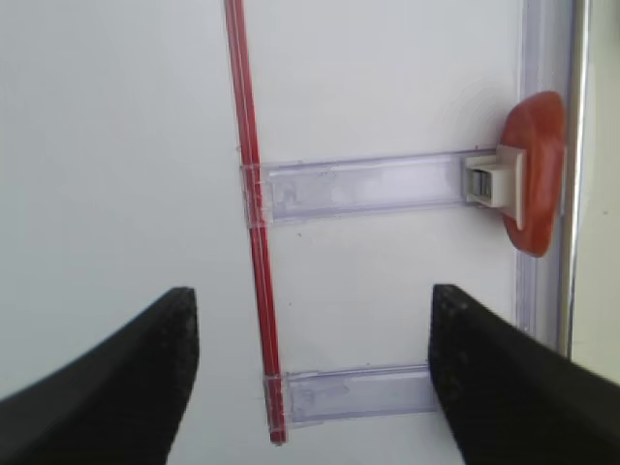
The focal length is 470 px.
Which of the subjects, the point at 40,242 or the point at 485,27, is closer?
the point at 485,27

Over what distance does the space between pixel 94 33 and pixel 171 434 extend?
9.50 inches

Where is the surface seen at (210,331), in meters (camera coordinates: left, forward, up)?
(0.067, 0.314, -0.080)

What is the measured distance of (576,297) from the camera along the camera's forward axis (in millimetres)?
307

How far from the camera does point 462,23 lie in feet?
0.878

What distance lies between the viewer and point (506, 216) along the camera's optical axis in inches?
10.38

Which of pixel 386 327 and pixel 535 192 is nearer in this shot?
pixel 535 192

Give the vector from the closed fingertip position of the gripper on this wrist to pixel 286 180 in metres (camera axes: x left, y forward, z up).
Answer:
(0.016, 0.169, 0.046)

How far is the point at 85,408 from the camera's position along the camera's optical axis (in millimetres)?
67

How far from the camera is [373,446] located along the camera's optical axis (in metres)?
0.334

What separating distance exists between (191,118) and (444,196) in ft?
0.524

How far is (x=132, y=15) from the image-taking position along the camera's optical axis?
0.267m

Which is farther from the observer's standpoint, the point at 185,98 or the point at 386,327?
the point at 386,327

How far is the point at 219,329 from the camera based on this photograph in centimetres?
31.4

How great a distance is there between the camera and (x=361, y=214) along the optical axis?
0.969 ft

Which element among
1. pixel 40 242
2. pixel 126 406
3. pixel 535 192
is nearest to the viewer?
pixel 126 406

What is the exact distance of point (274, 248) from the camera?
30.1 centimetres

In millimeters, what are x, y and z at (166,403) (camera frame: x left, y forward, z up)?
(30, 98, -39)

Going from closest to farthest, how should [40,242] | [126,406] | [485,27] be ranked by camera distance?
[126,406]
[485,27]
[40,242]

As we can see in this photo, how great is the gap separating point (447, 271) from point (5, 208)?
0.279 m

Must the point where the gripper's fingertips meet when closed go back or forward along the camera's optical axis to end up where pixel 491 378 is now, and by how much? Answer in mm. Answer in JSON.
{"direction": "back", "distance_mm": 36}

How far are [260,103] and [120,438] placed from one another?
0.741 ft

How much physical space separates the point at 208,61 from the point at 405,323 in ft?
0.669

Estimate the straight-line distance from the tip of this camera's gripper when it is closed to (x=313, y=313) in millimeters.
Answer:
194

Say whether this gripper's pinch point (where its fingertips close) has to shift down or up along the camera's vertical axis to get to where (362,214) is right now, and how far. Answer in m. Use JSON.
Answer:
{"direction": "up", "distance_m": 0.025}

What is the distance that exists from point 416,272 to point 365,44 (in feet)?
0.470

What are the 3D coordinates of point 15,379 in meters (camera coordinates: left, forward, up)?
(0.200, 0.324, -0.115)
